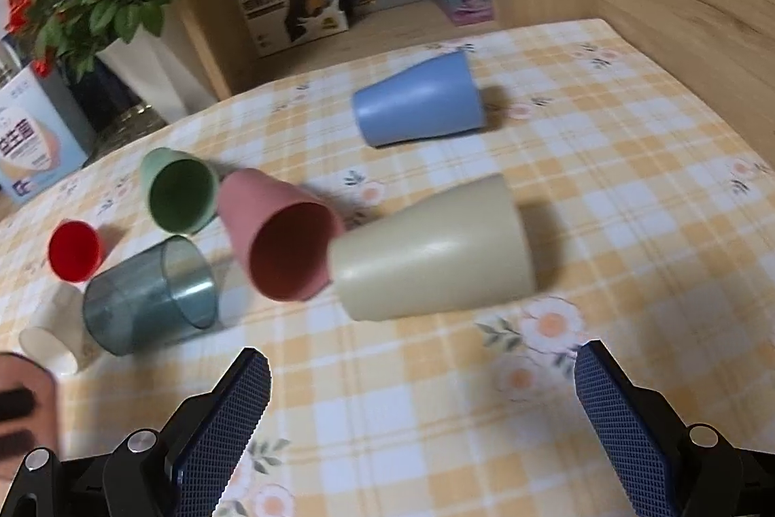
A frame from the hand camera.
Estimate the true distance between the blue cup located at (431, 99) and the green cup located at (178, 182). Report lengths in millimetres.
252 millimetres
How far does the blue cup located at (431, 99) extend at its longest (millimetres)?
102 millimetres
